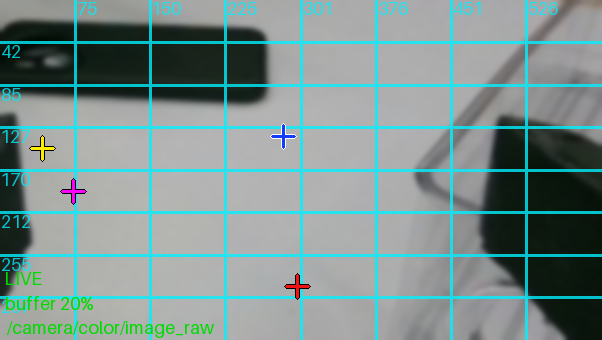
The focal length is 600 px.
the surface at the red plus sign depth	0.218 meters
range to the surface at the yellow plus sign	0.266 meters
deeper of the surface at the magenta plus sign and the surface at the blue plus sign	The surface at the blue plus sign
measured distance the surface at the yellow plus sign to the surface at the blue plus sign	0.114 meters
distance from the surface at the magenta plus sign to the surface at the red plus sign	0.102 meters
